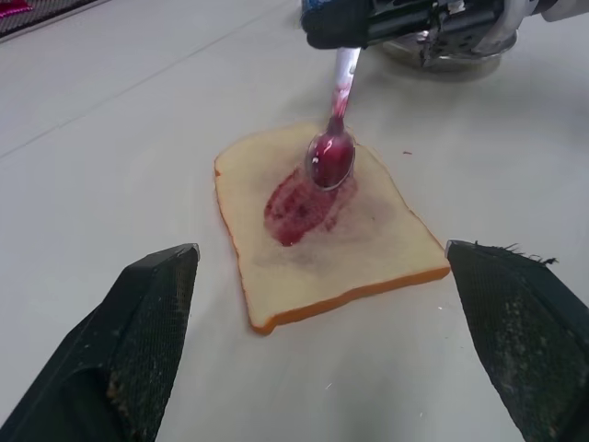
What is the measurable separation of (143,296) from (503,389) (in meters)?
0.077

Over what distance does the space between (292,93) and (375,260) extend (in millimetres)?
179

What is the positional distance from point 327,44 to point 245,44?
7.12 inches

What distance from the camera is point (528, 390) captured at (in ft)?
0.224

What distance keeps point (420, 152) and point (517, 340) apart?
0.679 feet

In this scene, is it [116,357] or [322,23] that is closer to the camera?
[116,357]

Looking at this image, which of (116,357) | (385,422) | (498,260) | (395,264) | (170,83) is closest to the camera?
(116,357)

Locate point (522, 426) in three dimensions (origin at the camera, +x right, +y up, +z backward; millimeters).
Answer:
(45, -40, -71)

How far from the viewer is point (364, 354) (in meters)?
0.169

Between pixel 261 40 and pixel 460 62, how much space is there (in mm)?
190

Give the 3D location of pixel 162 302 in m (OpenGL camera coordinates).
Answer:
(-0.028, -0.017, -0.076)

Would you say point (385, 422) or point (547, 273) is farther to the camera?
point (385, 422)

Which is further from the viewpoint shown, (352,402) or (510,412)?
(352,402)

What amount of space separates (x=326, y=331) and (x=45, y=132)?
0.251 meters

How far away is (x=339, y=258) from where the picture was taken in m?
0.188

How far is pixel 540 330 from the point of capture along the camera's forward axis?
0.064 meters

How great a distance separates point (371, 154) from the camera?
0.238m

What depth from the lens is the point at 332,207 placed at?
209 millimetres

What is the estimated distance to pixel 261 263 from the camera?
0.611ft

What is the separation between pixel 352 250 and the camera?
0.191 m

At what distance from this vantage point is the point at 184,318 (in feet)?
0.300

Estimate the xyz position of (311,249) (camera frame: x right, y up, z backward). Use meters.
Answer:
(0.009, -0.014, -0.191)

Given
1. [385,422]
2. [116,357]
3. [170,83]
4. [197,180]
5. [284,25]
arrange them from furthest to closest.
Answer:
1. [284,25]
2. [170,83]
3. [197,180]
4. [385,422]
5. [116,357]
